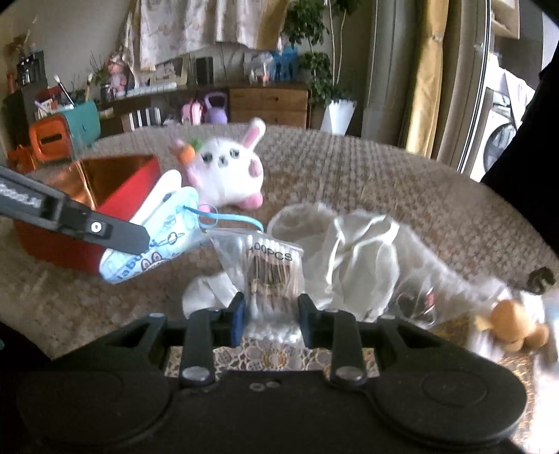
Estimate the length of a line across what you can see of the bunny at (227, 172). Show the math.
Physical size ≈ 9.2 cm
Edge pixels: (217, 137), (237, 206)
Apparent size = √((237 - 217)² + (206 - 137)²) = 72 px
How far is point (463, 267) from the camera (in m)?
0.265
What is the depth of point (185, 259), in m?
0.270
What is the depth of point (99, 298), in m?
0.219
